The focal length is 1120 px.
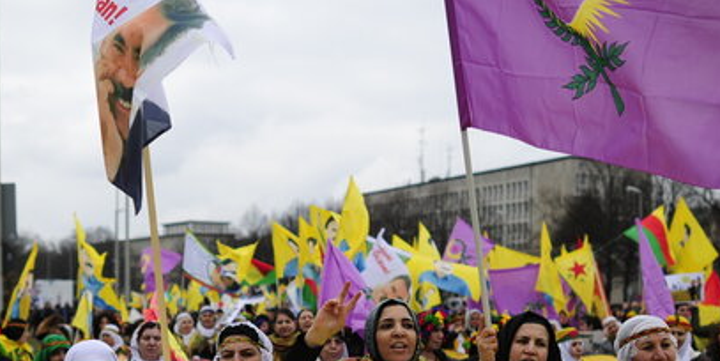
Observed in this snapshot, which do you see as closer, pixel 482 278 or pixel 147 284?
pixel 482 278

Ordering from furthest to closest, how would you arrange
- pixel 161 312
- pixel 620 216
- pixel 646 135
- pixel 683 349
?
pixel 620 216 → pixel 683 349 → pixel 646 135 → pixel 161 312

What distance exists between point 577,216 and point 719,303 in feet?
153

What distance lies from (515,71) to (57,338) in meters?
4.61

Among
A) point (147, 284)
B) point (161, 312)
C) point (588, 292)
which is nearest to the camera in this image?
point (161, 312)

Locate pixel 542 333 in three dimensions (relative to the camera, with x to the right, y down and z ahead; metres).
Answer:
(0.83, 0.69, 5.06)

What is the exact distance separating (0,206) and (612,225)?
50.0m

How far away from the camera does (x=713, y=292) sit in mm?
19484

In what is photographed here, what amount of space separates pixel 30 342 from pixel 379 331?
7.69 m

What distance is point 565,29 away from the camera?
227 inches

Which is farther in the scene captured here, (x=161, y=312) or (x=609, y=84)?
(x=609, y=84)

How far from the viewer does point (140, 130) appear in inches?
187

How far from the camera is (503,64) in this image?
18.9 ft

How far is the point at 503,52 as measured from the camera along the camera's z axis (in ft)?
18.9

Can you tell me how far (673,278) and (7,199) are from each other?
12.1m

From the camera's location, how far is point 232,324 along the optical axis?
5.05 metres

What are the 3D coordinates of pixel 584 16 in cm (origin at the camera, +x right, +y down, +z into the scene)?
(116, -84, 571)

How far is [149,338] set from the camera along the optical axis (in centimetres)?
912

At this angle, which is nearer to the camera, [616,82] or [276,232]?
[616,82]

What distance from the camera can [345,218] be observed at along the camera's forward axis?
17.2 metres

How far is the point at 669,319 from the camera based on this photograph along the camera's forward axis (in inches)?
404

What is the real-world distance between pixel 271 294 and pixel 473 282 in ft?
25.3

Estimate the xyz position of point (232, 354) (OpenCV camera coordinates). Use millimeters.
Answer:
(-550, 755, 4925)
